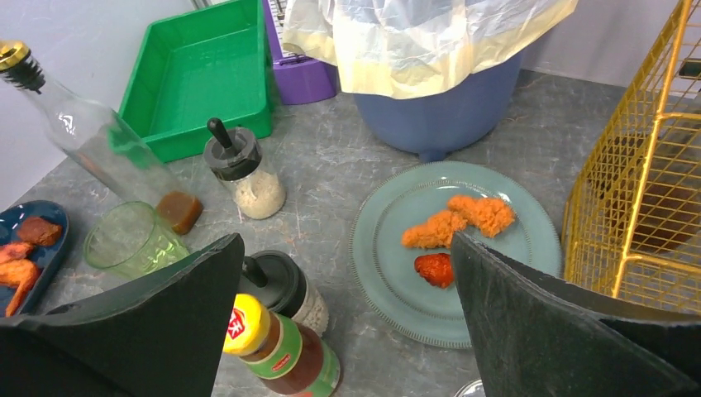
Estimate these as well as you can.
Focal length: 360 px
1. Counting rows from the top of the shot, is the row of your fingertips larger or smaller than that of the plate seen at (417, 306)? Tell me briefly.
The row number is smaller for the fingertips.
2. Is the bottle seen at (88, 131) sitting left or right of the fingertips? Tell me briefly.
Left, no doubt.
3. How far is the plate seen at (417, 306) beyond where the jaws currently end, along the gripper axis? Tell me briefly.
Around 65 millimetres forward.
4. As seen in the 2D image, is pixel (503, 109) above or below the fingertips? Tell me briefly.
In the 2D image, pixel (503, 109) is above the fingertips.
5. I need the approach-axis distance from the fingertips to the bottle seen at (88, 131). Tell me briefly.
182 millimetres or so.
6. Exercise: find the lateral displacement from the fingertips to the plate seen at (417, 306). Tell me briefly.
My estimate is 71 millimetres right.
